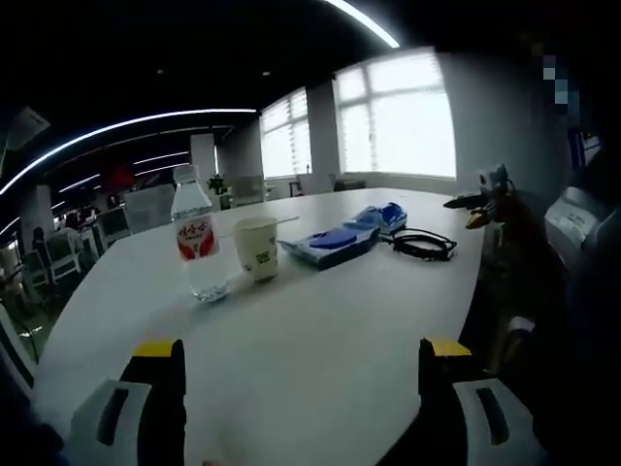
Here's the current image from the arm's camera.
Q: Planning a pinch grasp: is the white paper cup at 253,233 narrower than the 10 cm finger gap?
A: yep
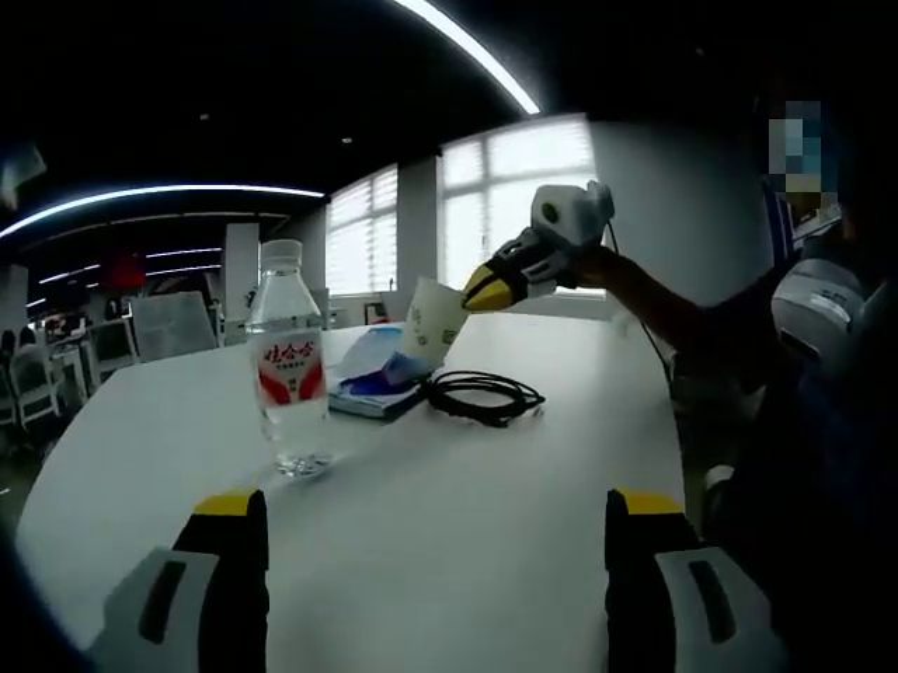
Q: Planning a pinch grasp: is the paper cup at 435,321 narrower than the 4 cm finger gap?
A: nope
